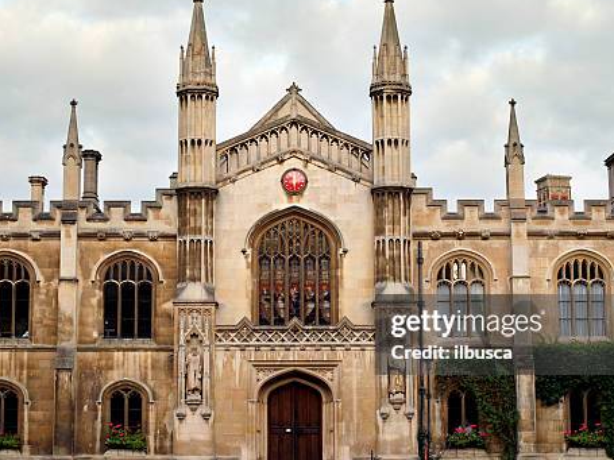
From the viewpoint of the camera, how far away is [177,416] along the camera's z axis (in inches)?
1599

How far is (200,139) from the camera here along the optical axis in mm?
42489

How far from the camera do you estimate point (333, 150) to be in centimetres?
4323

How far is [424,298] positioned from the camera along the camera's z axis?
42904 mm

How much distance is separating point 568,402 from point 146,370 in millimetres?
15670

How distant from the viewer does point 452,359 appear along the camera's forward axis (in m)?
42.4

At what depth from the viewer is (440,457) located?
4116 cm

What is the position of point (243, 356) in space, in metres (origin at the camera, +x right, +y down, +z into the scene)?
(-2.30, 4.59, 41.44)

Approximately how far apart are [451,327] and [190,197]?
10862 millimetres

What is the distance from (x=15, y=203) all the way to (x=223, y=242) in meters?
8.13

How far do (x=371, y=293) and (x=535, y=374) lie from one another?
21.9 feet

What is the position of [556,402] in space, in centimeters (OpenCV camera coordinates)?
(920, 637, 4220)

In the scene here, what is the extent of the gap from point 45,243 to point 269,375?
32.3ft

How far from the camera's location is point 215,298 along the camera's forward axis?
4164 centimetres

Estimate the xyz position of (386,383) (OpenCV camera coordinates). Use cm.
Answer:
(284, 549, 4086)

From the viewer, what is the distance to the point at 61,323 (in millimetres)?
42011

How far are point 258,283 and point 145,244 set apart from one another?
4.52 metres

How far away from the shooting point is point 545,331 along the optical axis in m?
42.9
